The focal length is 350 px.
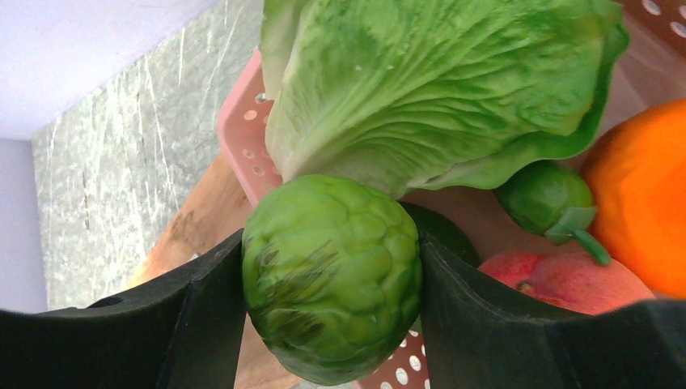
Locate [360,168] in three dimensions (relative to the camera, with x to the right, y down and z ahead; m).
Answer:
(0.005, -0.012, 0.165)

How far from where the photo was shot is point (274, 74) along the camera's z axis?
0.183m

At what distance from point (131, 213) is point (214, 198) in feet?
0.731

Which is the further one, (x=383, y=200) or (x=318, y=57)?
(x=318, y=57)

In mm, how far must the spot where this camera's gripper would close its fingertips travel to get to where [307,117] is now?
57

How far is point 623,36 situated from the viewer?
122 mm

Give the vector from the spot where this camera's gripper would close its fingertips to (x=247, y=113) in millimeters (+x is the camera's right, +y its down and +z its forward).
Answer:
(-60, -71, 79)

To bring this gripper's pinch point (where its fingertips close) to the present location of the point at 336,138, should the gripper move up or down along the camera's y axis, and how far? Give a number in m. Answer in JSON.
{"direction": "up", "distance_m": 0.042}

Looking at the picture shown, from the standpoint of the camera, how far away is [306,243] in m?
0.104

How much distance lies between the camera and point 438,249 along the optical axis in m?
0.117

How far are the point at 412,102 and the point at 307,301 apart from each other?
3.13 inches

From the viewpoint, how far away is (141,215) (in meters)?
0.477

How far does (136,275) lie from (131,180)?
132mm

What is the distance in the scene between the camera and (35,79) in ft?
1.645

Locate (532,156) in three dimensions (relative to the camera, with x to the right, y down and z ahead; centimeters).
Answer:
(6.9, -1.3, 13.1)

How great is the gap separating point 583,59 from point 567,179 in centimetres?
4.7

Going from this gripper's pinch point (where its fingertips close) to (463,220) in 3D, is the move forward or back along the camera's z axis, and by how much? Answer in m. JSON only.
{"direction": "forward", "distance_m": 0.064}

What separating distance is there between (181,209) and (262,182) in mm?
218

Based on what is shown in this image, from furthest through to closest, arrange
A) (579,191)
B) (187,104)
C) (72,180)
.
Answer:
1. (72,180)
2. (187,104)
3. (579,191)

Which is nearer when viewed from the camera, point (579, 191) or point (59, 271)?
point (579, 191)

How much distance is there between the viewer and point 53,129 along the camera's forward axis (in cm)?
67.1

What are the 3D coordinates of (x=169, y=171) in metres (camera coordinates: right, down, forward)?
(-0.220, -0.026, 0.427)

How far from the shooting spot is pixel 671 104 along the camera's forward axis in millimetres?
127

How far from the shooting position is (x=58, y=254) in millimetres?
692

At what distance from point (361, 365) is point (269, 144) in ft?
0.436

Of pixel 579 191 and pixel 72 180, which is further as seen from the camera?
pixel 72 180

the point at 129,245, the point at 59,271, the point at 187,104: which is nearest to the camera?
the point at 187,104
